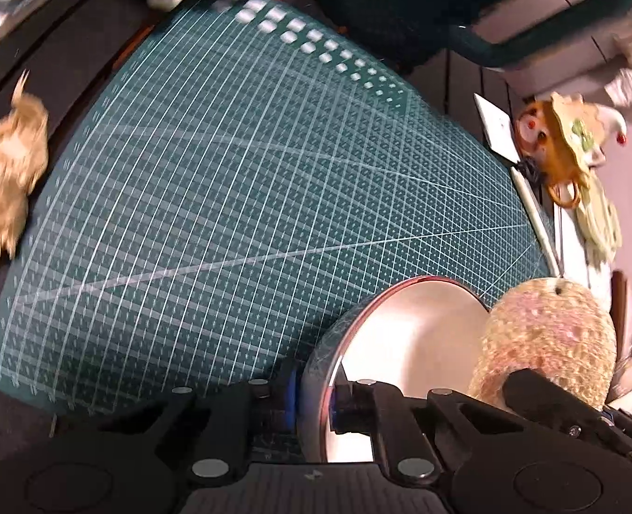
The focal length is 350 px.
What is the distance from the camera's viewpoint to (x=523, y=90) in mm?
1445

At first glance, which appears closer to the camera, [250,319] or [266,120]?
[250,319]

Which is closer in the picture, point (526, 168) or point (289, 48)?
point (289, 48)

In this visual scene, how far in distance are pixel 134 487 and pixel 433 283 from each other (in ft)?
0.402

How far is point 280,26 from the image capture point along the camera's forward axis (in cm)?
20.8

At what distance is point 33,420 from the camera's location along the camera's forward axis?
10.3cm

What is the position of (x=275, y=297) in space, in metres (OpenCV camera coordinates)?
(-0.020, 0.020, 0.170)

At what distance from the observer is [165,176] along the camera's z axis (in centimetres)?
15.3

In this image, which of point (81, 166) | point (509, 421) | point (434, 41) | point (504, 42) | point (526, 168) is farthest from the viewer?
point (526, 168)

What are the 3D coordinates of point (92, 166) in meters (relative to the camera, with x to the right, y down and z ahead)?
(-0.105, -0.045, 0.136)

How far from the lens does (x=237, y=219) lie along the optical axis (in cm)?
16.8

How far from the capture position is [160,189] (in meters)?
0.151

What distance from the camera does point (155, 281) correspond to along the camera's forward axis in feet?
0.469

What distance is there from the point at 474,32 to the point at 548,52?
0.195 feet

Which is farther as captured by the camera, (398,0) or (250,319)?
(398,0)

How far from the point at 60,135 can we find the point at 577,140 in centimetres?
43.4

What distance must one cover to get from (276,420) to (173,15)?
0.231 metres

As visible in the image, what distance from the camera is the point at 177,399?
3.16 inches

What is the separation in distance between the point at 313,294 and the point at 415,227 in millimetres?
92

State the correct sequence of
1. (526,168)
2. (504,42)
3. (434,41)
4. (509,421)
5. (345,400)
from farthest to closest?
(526,168) > (434,41) > (504,42) > (345,400) > (509,421)

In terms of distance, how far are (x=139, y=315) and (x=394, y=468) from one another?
0.405ft

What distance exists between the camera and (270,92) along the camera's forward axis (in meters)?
0.192

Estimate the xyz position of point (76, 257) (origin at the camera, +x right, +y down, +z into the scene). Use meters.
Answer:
(-0.105, -0.002, 0.127)
